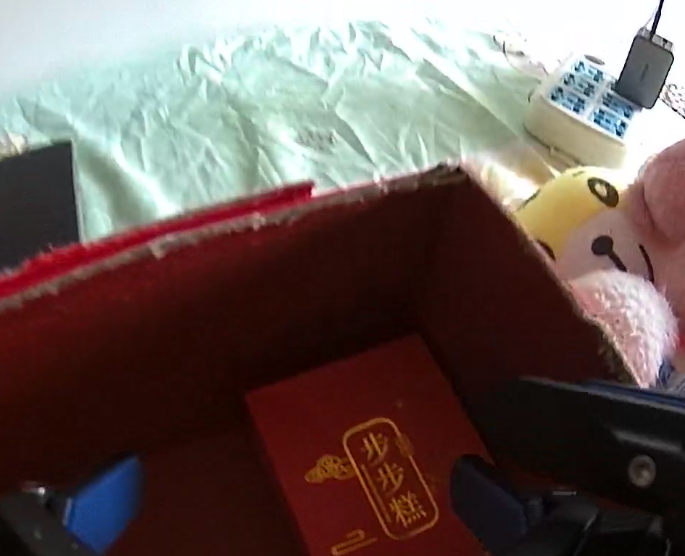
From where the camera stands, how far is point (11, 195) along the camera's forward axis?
343 millimetres

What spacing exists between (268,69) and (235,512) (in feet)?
1.328

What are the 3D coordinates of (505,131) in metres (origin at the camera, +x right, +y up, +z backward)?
(0.139, 0.126, -0.438)

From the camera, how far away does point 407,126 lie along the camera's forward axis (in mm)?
437

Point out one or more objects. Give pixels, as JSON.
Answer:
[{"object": "open red cardboard box", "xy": [156, 355]}]

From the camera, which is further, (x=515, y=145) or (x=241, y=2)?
(x=241, y=2)

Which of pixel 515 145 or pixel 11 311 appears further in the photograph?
pixel 515 145

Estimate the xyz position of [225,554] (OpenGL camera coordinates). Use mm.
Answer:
(-47, -112, -197)

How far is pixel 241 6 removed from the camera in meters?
0.505

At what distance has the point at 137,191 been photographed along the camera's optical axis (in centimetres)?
36.5

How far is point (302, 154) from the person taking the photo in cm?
40.3

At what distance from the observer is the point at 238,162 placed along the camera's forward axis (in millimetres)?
392

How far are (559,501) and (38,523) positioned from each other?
0.316ft

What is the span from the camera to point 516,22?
24.43 inches

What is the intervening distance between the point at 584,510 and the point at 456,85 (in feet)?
1.531

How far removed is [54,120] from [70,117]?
15 millimetres

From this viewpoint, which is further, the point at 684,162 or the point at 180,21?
the point at 180,21

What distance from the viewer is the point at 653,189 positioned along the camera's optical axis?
0.740 feet
